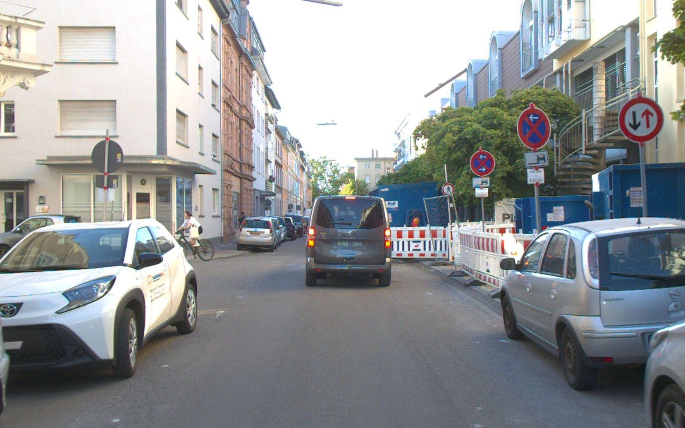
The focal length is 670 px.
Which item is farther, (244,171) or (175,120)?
(244,171)

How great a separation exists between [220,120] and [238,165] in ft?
22.6

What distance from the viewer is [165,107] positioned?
26.0 m

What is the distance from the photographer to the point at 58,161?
1014 inches

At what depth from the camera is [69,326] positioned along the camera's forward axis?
5973 millimetres

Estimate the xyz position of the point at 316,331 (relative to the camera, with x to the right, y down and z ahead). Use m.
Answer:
(-0.34, 1.47, 8.76)

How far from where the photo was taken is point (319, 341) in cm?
803

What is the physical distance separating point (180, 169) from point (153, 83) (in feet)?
12.3

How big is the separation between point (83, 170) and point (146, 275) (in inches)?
794

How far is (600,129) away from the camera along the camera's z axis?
1987 centimetres

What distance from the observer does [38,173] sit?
25.8 meters

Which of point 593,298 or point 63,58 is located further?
point 63,58

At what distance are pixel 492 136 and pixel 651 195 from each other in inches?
416

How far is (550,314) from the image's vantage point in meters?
6.76

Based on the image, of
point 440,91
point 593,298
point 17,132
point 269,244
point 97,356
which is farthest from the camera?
point 440,91

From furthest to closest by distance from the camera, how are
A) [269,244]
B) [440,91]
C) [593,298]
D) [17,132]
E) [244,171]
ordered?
[440,91]
[244,171]
[269,244]
[17,132]
[593,298]

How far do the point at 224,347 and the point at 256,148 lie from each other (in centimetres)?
4813

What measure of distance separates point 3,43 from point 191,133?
58.5 feet

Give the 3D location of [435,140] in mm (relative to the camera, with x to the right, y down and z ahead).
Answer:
(3143, -2367, 22588)

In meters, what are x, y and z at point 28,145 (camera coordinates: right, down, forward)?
(-11.97, -2.48, 25.74)

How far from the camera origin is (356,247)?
13.9m

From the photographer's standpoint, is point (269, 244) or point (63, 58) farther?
point (269, 244)

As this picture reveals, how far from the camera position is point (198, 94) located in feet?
105
